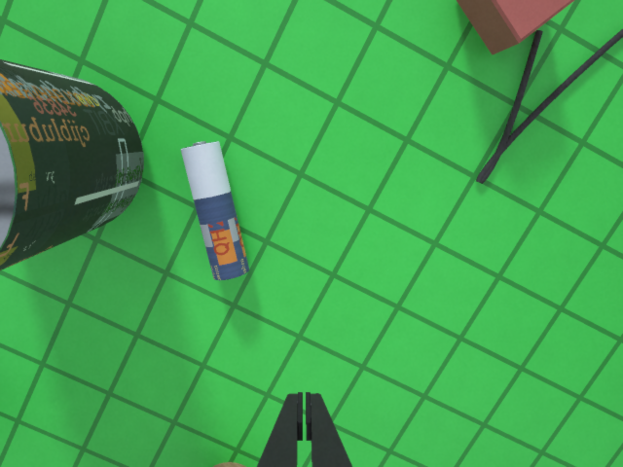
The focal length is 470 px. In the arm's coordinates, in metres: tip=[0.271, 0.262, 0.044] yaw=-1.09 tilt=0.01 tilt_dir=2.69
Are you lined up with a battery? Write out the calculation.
Battery: at (215, 209)
Going straight down, the gripper lands at: (306, 281)
Offset right in the picture ~ -0.042 m
Offset up in the picture ~ 0.041 m
Picture right, in the arm's axes = (cos(yaw), sin(yaw)) = (cos(-1.09), sin(-1.09)) = (0.462, -0.887)
Picture up, in the arm's axes = (-sin(yaw), cos(yaw)) = (0.887, 0.462)
Move = offset right * picture right + offset up * picture up = -0.042 * (0.462, -0.887) + 0.041 * (0.887, 0.462) = (0.017, 0.056) m
New position = tip + move = (0.271, 0.262) + (0.017, 0.056) = (0.288, 0.318) m
Length of the move = sqrt(0.017**2 + 0.056**2) = 0.059 m
Lined up (within 0.02 m)? 0.059 >= 0.02, so no
